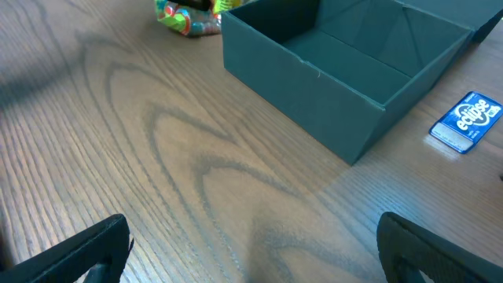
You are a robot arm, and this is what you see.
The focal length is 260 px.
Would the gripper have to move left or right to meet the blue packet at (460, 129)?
Right
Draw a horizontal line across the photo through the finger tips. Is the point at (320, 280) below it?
Yes
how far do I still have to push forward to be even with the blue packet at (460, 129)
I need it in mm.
166 mm
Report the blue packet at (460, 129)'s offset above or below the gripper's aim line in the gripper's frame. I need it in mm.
Down: 25 mm
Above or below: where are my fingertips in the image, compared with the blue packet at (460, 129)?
Below
